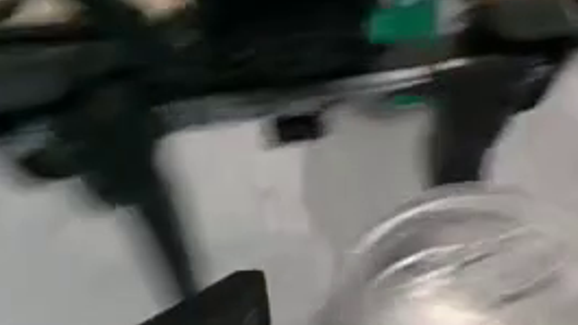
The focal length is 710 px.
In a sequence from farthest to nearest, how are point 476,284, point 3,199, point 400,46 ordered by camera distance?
point 3,199, point 400,46, point 476,284

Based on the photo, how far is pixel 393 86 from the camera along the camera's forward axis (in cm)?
22.4

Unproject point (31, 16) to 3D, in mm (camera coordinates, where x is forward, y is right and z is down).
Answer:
(550, -178, -103)

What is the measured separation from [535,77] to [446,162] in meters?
0.04

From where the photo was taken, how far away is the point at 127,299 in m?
0.31

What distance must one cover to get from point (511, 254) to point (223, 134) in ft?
0.93

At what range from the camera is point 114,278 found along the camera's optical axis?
32.5 cm

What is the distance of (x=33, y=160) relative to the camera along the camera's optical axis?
21.3 cm

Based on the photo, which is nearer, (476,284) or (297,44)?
(476,284)

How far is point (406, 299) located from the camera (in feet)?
0.49

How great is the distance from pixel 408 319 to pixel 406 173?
0.781 feet

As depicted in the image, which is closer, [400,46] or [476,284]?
[476,284]

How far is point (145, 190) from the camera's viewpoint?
8.06 inches

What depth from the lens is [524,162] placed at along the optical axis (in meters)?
0.38

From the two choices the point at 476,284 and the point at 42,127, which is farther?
the point at 42,127

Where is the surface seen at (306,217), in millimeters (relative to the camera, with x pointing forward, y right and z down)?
(351, 10, 27)

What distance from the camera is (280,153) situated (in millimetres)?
403

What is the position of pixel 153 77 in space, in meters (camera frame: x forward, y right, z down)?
(0.211, -0.036, -0.024)

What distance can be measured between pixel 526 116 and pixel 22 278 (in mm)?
286

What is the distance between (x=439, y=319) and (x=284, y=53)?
101 millimetres

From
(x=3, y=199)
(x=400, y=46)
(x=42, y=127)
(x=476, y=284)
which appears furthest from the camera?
(x=3, y=199)

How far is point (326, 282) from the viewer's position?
0.31 meters

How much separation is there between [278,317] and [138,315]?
0.187ft
